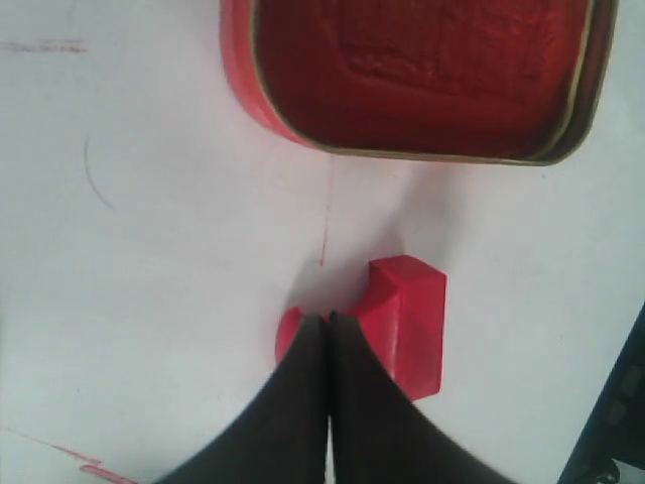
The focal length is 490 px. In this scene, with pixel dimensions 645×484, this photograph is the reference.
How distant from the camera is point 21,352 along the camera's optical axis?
0.382ft

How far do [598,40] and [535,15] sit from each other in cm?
2.6

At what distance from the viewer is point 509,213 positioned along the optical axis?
0.198 meters

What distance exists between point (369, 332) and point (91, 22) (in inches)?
4.31

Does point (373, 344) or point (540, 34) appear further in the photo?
point (540, 34)

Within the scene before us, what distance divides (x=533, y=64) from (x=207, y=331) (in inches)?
5.52

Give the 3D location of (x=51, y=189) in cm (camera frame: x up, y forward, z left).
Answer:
(0.7, 11.3, 6.1)

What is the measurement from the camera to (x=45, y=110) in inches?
4.29

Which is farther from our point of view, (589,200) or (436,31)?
(589,200)

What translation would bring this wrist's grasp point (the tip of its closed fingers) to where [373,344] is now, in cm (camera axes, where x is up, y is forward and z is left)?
(-0.6, 3.2, -1.4)

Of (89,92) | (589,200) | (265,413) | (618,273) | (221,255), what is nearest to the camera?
(265,413)

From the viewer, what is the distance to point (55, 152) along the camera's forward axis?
112mm

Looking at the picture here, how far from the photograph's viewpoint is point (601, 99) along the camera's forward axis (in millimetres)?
213

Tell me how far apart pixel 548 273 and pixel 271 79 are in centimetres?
15.9

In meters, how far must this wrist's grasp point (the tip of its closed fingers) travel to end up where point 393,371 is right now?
0.040

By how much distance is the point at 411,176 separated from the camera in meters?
0.167

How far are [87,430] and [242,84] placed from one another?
0.314 feet

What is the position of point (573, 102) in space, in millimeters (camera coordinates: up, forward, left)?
(43, 183, -92)

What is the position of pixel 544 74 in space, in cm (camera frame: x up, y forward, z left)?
(5.2, 17.8, -7.9)

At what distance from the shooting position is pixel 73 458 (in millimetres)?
128

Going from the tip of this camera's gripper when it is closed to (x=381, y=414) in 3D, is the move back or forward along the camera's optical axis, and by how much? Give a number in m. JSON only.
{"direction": "back", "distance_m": 0.044}

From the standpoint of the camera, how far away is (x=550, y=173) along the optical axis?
0.677 ft

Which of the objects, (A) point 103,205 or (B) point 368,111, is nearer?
(A) point 103,205

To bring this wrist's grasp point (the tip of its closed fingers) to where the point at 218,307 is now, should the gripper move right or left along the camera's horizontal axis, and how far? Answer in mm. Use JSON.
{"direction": "left", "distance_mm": 31}

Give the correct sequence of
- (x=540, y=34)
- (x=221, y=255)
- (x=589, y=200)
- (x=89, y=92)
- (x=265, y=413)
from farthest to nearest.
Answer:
(x=589, y=200)
(x=540, y=34)
(x=221, y=255)
(x=89, y=92)
(x=265, y=413)

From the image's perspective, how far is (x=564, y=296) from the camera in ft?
0.760
